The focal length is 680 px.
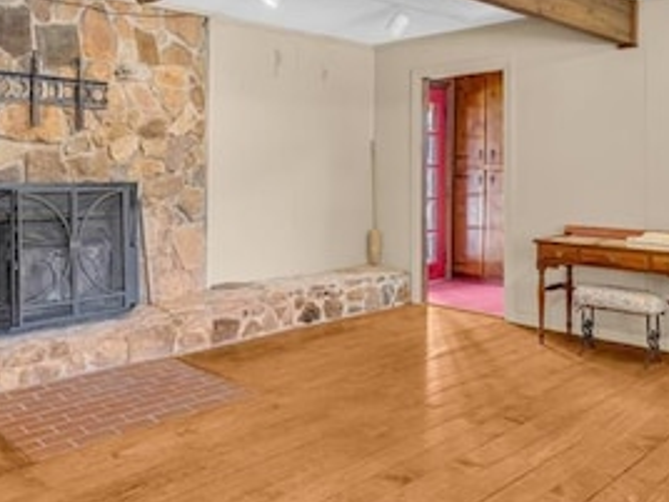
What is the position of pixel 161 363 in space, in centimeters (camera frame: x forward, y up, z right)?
(419, -66, -108)

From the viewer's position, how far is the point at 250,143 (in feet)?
17.3

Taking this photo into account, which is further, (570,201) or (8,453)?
(570,201)

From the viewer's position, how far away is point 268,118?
5.36 meters

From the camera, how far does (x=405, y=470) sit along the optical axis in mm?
2911

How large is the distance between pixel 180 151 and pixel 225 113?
0.52 meters

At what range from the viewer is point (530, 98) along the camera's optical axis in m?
5.11

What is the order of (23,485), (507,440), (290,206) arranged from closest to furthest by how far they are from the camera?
(23,485) < (507,440) < (290,206)

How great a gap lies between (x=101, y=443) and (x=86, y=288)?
4.36ft

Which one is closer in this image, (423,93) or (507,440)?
(507,440)

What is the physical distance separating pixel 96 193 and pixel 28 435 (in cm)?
162

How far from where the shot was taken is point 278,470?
2.87 meters

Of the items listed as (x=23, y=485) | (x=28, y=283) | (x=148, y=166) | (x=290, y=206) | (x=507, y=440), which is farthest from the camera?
(x=290, y=206)

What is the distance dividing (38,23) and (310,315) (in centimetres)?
285

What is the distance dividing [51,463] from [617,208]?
3848 millimetres

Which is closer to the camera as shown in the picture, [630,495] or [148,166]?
[630,495]

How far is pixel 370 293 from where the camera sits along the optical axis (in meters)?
5.77

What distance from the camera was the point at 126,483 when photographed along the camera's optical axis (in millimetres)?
2722

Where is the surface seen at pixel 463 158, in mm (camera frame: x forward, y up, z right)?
(7689, 1083, 1425)

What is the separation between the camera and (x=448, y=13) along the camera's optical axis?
4865 millimetres

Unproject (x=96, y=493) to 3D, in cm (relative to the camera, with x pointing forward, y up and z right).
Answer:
(264, -90, -91)

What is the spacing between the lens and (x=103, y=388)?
12.2 feet

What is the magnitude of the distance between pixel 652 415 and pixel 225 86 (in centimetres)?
345
